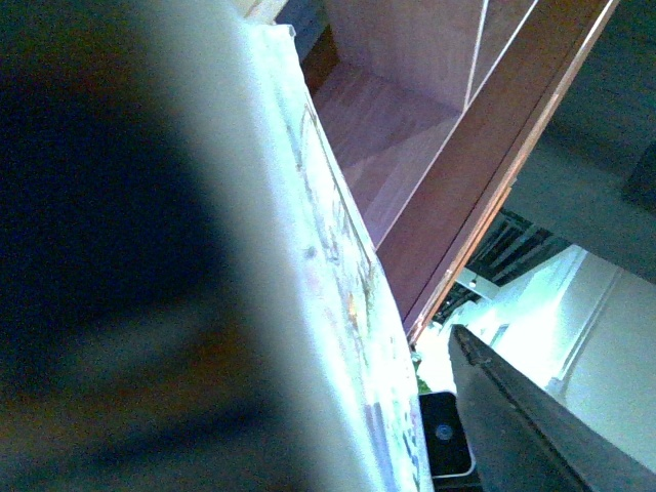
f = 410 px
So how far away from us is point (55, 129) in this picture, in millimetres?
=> 75mm.
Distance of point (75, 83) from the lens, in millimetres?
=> 79mm.
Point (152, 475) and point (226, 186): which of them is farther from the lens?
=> Point (226, 186).
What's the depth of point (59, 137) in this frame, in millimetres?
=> 75mm.
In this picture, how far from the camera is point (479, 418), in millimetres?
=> 85mm.
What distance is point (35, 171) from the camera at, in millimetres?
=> 73mm.
